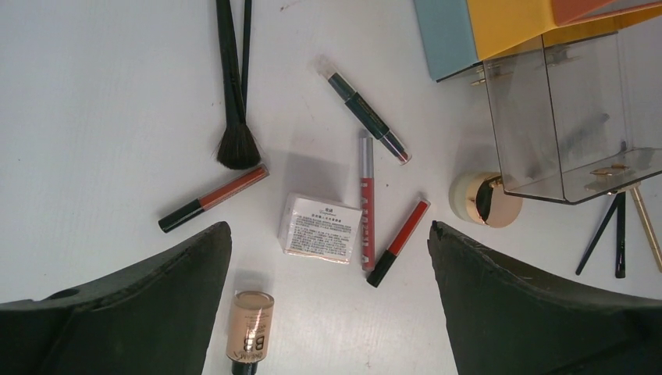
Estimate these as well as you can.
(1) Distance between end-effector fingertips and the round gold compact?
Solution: 22.7cm.
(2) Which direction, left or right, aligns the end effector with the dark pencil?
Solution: Right.
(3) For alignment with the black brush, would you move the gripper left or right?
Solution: Left.
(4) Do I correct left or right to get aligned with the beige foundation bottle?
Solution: Left.
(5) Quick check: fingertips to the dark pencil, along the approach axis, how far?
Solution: 17.6cm.
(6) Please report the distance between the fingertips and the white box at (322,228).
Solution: 12.7cm.
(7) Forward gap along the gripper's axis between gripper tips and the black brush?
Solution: 15.6cm.
